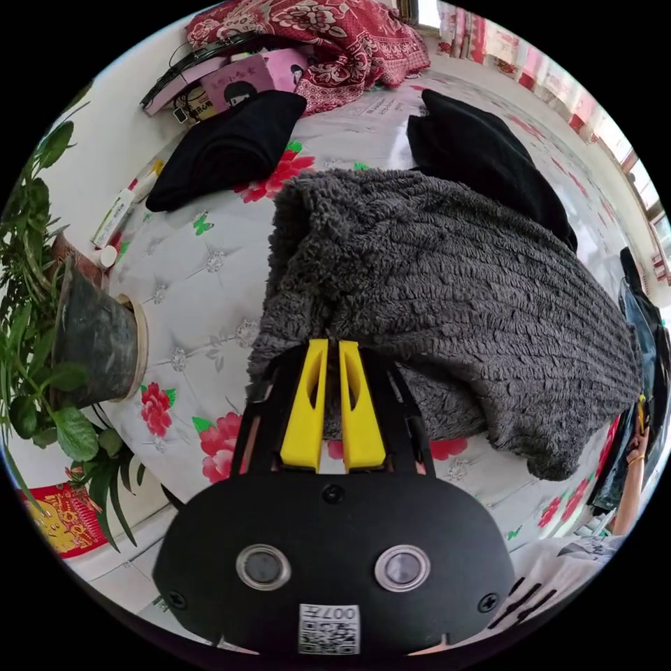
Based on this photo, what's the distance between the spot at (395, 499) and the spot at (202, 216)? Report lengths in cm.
39.5

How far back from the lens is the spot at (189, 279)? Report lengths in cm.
22.3

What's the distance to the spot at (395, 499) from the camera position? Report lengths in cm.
4.4

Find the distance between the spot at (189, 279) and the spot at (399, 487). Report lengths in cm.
31.6

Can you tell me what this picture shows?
A fisheye view shows a black gripper with yellow fingers at a fluffy dark gray piece of fabric on a flower-patterned surface, with folded black cloth items behind it and a potted plant on the left.

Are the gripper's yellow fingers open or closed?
Nearly closed, with a small gap.

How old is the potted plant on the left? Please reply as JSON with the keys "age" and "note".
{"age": null, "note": "The plant's age can't be told from the photo."}

